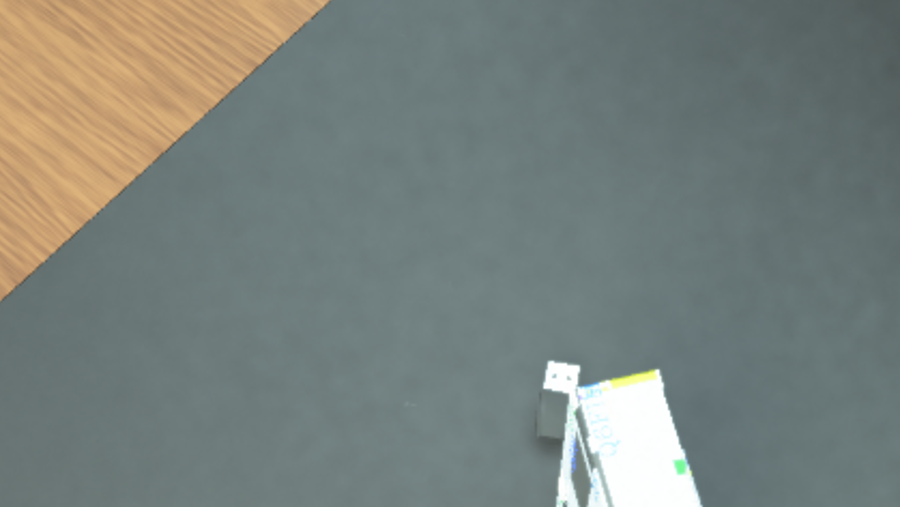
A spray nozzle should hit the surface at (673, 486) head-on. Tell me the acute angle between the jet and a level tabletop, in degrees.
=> 90°
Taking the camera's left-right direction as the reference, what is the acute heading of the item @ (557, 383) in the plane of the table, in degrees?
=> 78°
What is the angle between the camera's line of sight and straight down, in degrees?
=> 28°
